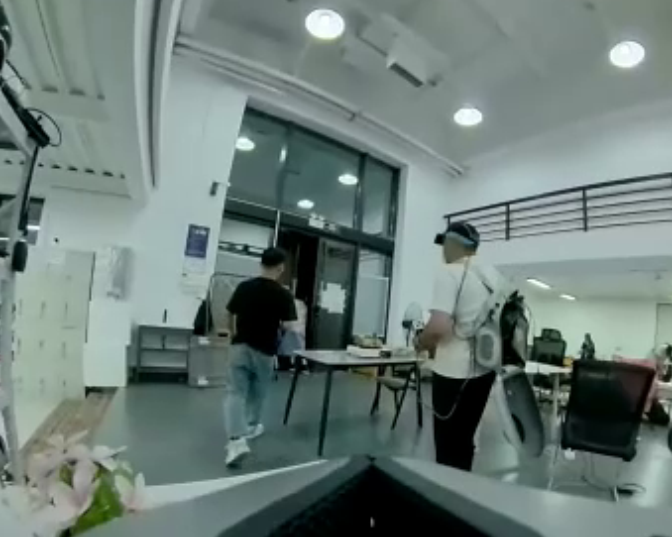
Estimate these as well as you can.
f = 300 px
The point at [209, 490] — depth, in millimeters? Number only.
465
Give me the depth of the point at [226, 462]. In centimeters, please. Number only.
177.6
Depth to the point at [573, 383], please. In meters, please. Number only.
1.384
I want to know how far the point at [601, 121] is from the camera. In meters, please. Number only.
4.063
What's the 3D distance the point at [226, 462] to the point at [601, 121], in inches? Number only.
284.1
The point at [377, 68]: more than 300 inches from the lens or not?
no
